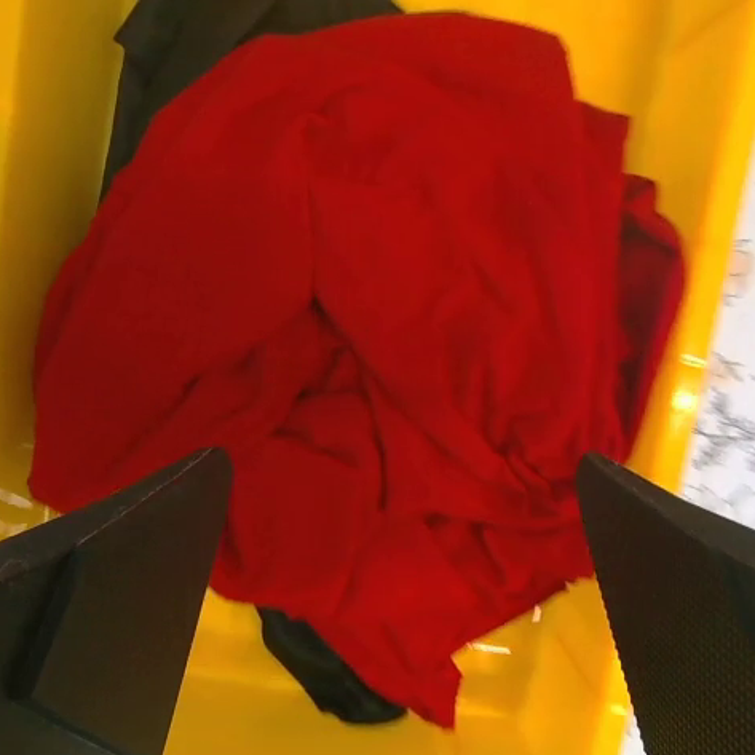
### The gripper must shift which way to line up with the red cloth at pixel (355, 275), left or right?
Left.

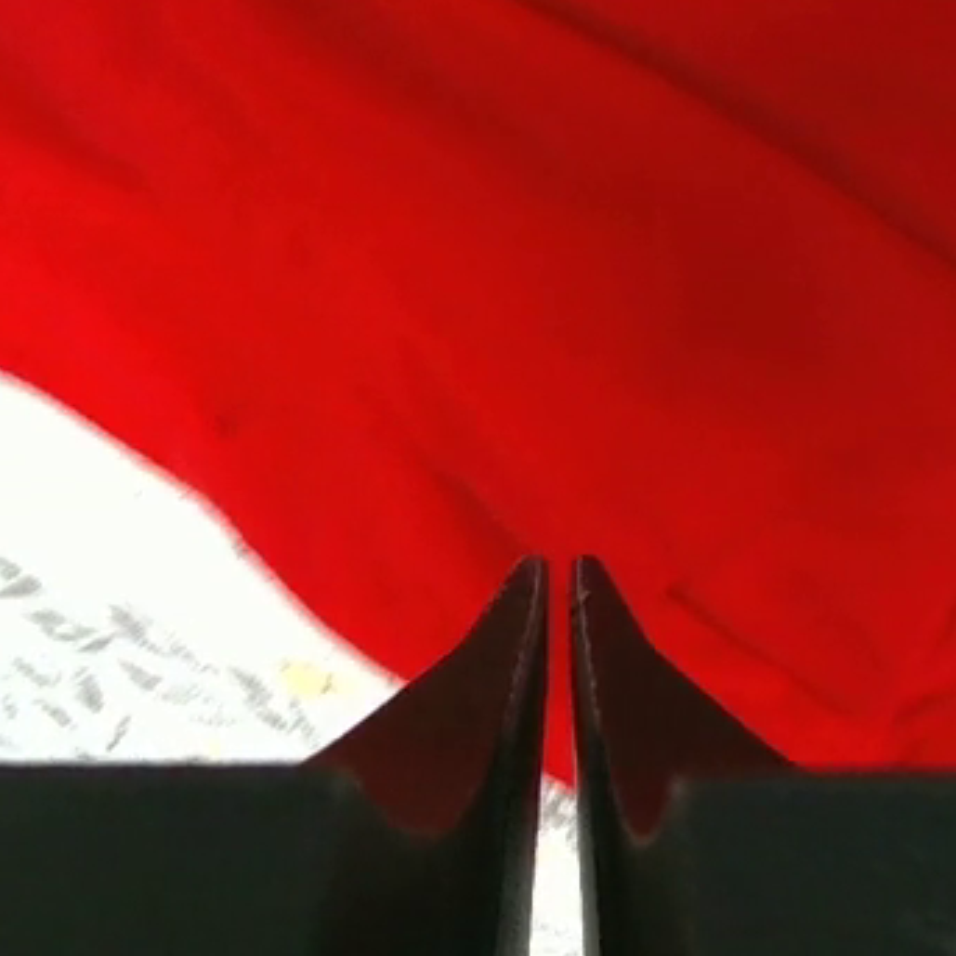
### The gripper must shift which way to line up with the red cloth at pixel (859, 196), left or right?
Right.

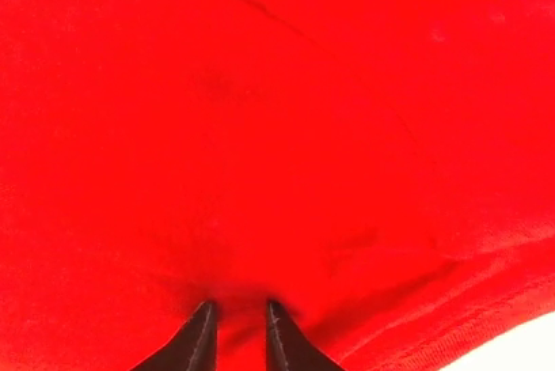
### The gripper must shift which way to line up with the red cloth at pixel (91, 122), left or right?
Left.

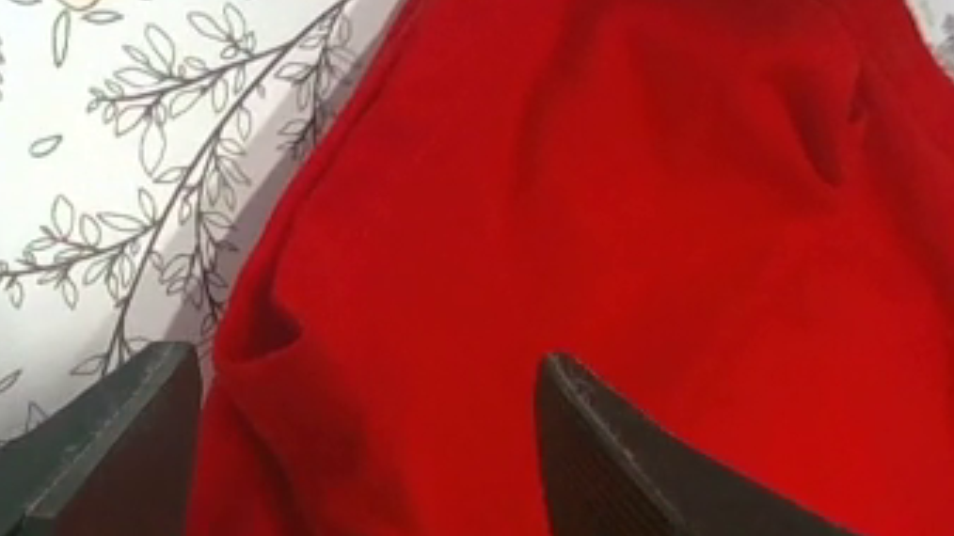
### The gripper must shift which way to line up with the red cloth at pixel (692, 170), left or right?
Right.

